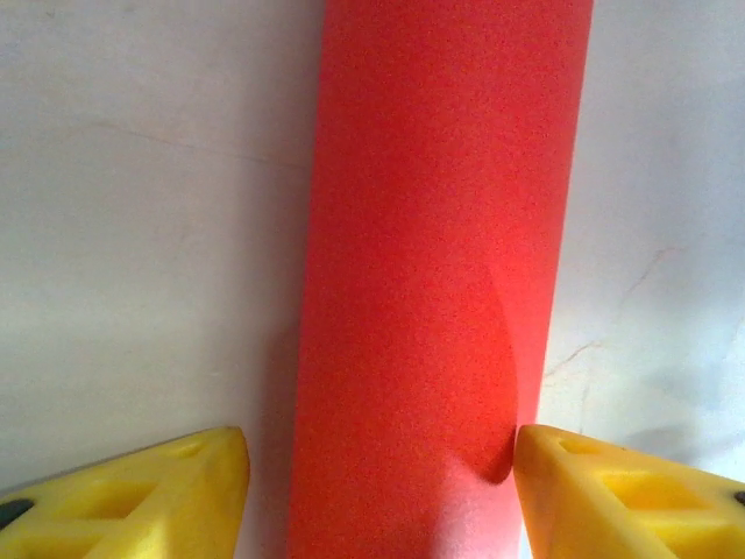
To be in line with the red paper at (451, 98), the fingertips should slide 1 cm right.
Pointing the TCP at the red paper means moving it in the image up.
The distance between the camera and the red paper comes out to 8 cm.
